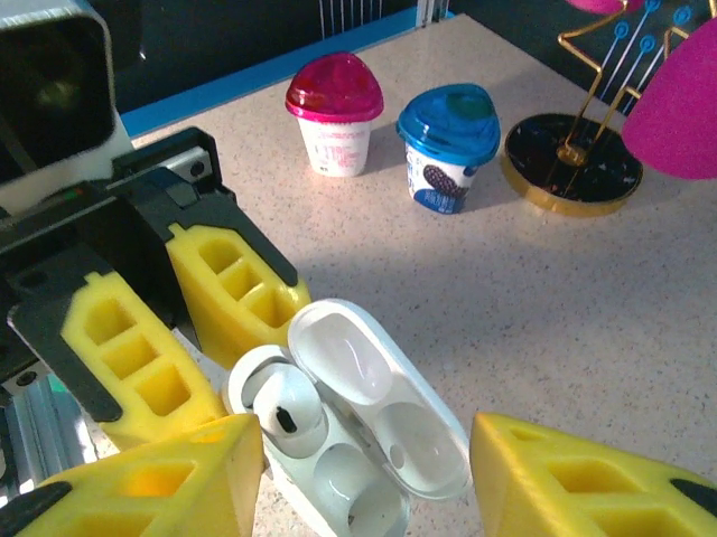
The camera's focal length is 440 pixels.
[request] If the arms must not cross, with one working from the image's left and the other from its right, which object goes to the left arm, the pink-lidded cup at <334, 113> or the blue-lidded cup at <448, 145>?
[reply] the pink-lidded cup
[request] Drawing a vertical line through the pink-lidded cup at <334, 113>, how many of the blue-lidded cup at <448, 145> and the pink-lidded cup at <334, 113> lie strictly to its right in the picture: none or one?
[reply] one
